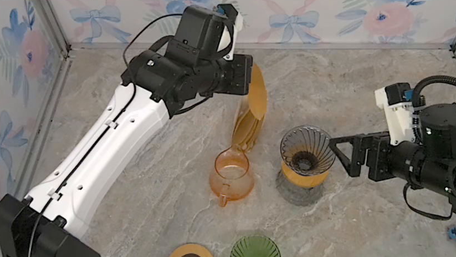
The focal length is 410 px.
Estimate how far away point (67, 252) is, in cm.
41.8
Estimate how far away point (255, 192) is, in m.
0.94
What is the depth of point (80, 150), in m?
0.47
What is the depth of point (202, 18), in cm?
56.0
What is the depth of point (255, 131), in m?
0.99
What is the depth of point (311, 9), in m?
1.19
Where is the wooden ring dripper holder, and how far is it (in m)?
(316, 179), 0.857 m
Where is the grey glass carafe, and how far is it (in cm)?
(297, 195), 89.9 cm
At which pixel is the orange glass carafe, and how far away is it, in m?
(232, 176), 0.978 m
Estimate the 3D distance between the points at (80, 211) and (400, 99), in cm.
46.4
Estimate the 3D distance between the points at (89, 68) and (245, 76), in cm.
68.7
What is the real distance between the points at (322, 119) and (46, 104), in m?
0.77
